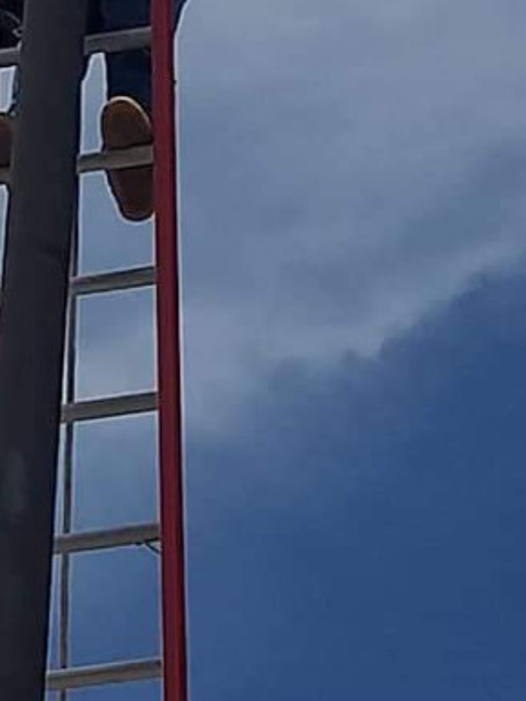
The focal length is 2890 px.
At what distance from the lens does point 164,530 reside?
22.6 ft

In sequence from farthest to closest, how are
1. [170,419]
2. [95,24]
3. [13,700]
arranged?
[95,24]
[170,419]
[13,700]

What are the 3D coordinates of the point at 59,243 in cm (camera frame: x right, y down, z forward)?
(-47, -25, 660)

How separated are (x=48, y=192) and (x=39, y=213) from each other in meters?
0.07

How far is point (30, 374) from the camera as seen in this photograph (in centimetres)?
645

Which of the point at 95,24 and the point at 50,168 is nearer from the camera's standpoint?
the point at 50,168

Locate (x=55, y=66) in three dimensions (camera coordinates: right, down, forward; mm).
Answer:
(-489, -670, 6787)

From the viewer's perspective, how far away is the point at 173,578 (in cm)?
690

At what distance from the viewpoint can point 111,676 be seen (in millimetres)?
7027

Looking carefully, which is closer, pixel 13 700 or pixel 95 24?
pixel 13 700

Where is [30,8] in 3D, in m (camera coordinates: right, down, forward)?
(-0.56, -0.82, 6.92)

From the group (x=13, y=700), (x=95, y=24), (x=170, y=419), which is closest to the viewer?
(x=13, y=700)

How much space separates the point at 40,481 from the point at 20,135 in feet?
2.95

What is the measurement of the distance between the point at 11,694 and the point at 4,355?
85cm

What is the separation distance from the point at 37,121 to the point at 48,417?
0.76m

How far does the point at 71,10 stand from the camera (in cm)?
692

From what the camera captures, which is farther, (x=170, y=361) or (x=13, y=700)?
(x=170, y=361)

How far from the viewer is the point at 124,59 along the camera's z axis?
27.7 ft

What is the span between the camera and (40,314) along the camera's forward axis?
651cm

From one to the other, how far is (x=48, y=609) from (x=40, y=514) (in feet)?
0.69

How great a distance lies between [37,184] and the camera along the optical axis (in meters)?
6.67

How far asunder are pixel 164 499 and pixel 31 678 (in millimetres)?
963

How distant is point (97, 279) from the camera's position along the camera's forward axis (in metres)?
7.67
